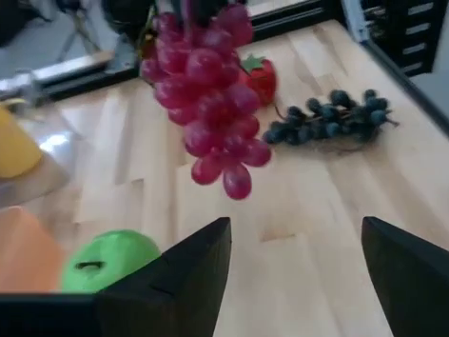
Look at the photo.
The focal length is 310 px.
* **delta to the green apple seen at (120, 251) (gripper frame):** left 13.2 cm, then down 8.9 cm, then forward 11.6 cm
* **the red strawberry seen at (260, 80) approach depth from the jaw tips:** 33.3 cm
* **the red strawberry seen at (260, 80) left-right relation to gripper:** left
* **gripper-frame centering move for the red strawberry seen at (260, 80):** left 2.4 cm, then up 3.2 cm
